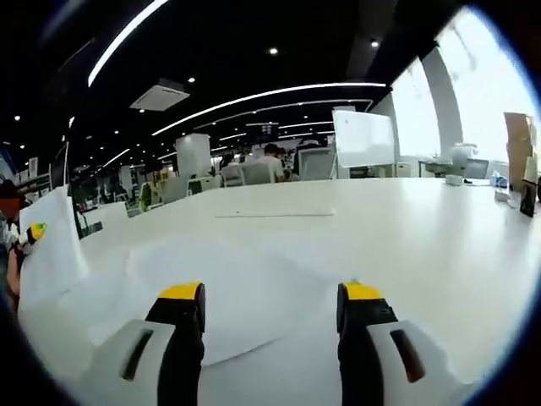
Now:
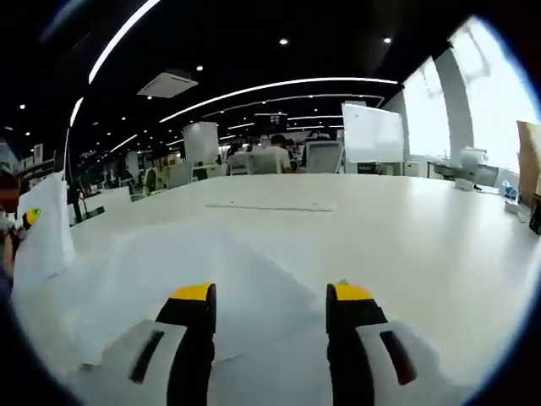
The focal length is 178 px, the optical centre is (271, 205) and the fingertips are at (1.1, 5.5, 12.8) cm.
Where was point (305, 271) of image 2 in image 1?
[311, 273]
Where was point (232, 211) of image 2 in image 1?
[235, 220]
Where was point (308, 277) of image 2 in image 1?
[316, 277]
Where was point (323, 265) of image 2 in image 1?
[327, 265]
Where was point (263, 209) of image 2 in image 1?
[264, 217]
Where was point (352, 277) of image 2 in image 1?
[360, 276]
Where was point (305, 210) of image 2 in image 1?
[305, 216]
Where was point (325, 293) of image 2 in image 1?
[336, 292]
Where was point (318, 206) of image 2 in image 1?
[317, 212]
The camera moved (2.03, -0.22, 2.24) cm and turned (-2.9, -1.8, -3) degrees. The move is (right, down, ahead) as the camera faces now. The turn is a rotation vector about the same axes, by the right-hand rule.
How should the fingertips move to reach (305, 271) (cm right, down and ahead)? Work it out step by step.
Match in image 1: (311, 273)
Lens distortion: too large to triangulate
Depth ≈ 16.5 cm
Right of the camera ≈ 3.4 cm
Down from the camera ≈ 6.6 cm
Offset = (right, down, depth) - fingertips = (3.4, 6.6, 16.5) - (1.1, 5.5, 12.8) = (2.3, 1.1, 3.7) cm
Would the fingertips close on that exact spot? no
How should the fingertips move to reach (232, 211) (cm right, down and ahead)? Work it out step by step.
Match in image 1: (235, 220)
Lens distortion: small
With the camera's turn undone = (235, 220) rotated by (2.9, 1.8, 3) degrees = (240, 209)
Disparity in x = 240 - 232 = 8 px, too small to triangulate
Depth ≈ 37.4 cm
Right of the camera = (x - centre x) × depth / focal length = (232 - 271) × 37.4 / 178 = -8.2 cm
Down from the camera = (y - centre y) × depth / focal length = (211 - 205) × 37.4 / 178 = 1.3 cm
Offset = (right, down, depth) - fingertips = (-8.2, 1.3, 37.4) - (1.1, 5.5, 12.8) = (-9.3, -4.2, 24.6) cm
Would the fingertips close on that exact spot? no
